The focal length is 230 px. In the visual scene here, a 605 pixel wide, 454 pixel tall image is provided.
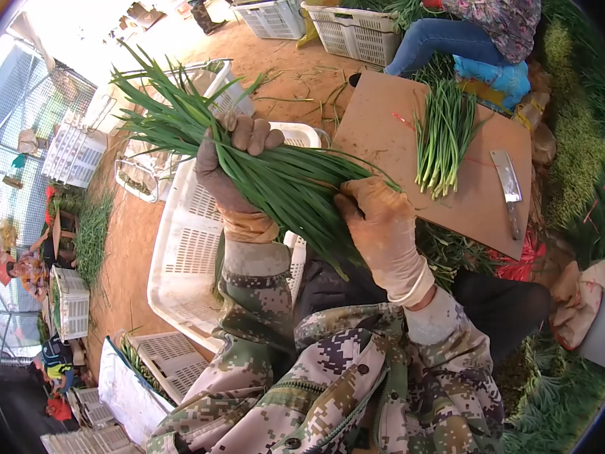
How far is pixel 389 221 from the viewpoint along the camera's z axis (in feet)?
0.725

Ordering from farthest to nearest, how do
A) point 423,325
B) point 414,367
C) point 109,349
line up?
point 109,349 > point 414,367 > point 423,325

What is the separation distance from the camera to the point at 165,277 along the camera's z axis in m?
0.710

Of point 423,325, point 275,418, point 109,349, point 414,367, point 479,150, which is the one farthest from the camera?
point 109,349

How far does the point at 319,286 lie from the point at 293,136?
0.410 meters

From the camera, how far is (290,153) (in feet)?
0.794

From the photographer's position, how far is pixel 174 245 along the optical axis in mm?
729

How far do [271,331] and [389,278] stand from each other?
192 millimetres

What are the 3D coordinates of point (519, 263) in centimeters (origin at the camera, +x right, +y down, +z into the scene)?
(87.3, 14.8, 61.2)

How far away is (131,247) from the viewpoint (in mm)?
1246

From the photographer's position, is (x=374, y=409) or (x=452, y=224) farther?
(x=452, y=224)

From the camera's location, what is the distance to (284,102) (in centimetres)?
104.3

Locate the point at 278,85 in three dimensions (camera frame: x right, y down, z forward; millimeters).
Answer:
(-127, -762, 1082)

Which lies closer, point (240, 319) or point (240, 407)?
point (240, 407)

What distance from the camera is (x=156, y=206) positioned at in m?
1.196

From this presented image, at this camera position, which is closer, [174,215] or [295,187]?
[295,187]

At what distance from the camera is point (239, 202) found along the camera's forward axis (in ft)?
0.838

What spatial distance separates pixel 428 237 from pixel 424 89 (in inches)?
18.00

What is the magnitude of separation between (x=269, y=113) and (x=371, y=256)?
1.024 m

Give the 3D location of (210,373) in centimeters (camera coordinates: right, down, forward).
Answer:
(-10.9, 17.5, 22.1)

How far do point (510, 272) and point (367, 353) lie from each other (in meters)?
0.796

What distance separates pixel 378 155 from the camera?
0.559m

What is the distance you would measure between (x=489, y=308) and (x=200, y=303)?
99.6 centimetres
